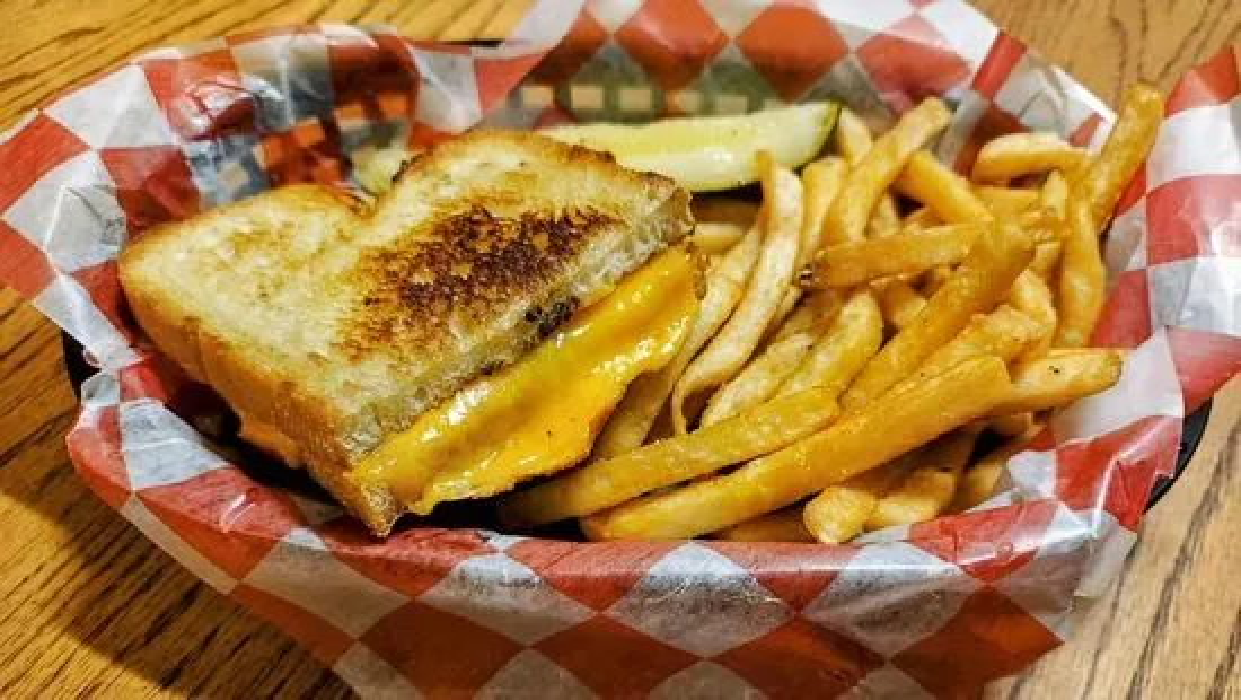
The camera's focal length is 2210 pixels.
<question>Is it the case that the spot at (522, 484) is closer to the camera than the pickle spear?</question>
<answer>Yes.</answer>
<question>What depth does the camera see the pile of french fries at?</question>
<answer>19.6in.</answer>
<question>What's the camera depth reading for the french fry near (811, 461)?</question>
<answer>18.5in.</answer>
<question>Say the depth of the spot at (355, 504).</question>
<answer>18.2in.</answer>
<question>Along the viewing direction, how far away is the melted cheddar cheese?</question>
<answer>19.2in.</answer>
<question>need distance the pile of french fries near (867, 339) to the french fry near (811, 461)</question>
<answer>1.6in.</answer>
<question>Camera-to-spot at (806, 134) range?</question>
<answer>22.3in.</answer>
